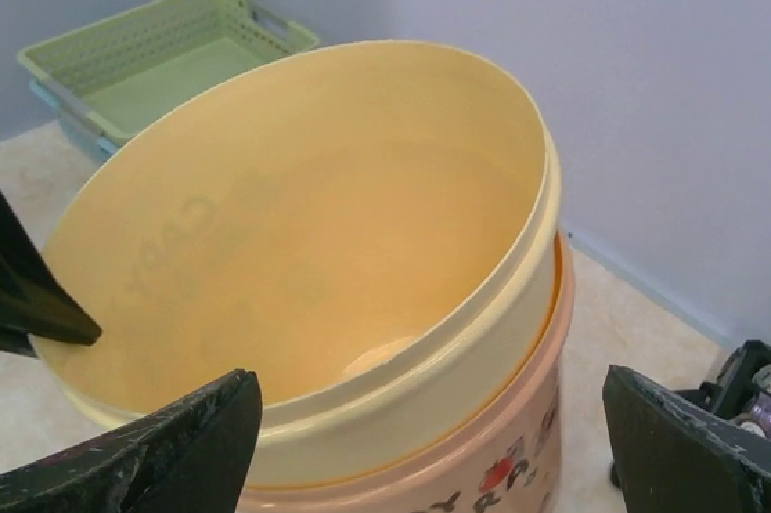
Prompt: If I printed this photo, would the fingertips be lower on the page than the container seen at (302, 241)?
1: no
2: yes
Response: 2

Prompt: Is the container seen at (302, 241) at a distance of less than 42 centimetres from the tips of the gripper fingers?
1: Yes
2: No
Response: 1

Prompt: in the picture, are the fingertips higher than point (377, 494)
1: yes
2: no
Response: 1

